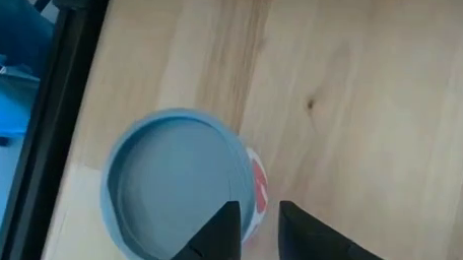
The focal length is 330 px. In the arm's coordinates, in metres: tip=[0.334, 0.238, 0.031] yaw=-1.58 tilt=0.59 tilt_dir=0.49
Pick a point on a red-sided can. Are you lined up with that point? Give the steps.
Red-sided can: pixel (249, 188)
Spot straight below the gripper: (283, 216)
Gap right in the picture: about -0.006 m
Gap up in the picture: about 0.010 m
Picture right, in the arm's axes = (cos(yaw), sin(yaw)) = (cos(-1.58), sin(-1.58)) = (-0.009, -1.000)
Picture up, in the arm's axes = (-sin(yaw), cos(yaw)) = (1.000, -0.009)
Move = gap right * picture right + gap up * picture up = -0.006 * (-0.009, -1.000) + 0.010 * (1.000, -0.009) = (0.010, 0.006) m
New position = tip + move = (0.334, 0.238) + (0.010, 0.006) = (0.344, 0.244) m
Distance to move = sqrt(0.010^2 + 0.006^2) = 0.012 m
Lined up (within 0.02 m)? 0.012 < 0.02, so yes
